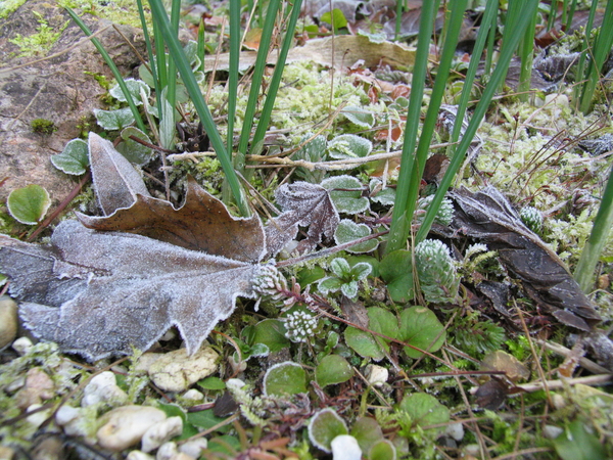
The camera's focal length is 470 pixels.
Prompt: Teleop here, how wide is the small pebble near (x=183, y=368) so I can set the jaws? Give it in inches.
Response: 0.6

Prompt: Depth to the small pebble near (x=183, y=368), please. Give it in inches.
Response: 6.9

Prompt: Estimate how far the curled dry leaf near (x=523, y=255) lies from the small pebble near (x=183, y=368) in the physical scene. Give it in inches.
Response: 5.9

